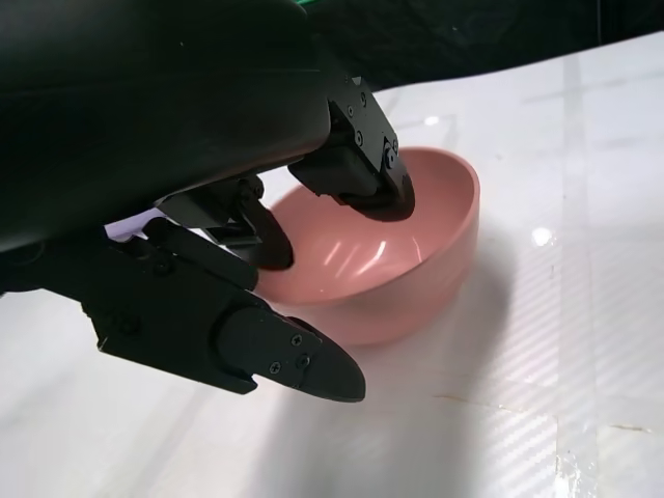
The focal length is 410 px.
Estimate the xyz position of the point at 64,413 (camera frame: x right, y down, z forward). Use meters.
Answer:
(-0.172, 0.104, 0.257)

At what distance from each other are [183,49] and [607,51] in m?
0.42

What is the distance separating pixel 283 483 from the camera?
166 mm

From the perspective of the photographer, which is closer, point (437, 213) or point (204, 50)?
point (204, 50)

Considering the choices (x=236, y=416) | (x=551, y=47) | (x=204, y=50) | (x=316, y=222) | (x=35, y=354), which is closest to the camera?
(x=204, y=50)

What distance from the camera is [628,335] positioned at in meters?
0.16

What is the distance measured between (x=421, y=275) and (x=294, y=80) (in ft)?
0.31

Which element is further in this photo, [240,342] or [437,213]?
[437,213]

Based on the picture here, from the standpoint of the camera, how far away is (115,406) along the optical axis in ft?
0.80

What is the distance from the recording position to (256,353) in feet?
0.33

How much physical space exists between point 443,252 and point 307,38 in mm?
94

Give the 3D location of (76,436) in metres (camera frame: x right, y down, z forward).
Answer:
(-0.152, 0.109, 0.236)

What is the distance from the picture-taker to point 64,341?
0.33 metres

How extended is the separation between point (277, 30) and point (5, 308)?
50.9 centimetres

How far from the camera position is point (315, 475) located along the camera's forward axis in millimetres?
163

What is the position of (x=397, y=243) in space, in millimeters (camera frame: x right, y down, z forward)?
(34, -3, 236)

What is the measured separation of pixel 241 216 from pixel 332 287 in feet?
0.32

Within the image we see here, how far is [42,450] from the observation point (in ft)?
0.78

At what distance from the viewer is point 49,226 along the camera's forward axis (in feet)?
0.19

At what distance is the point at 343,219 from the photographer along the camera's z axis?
0.24m

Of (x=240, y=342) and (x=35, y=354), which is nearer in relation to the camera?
(x=240, y=342)

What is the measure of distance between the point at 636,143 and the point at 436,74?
52.2 cm

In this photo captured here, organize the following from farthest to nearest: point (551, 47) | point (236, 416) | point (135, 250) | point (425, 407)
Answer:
point (551, 47) → point (236, 416) → point (425, 407) → point (135, 250)
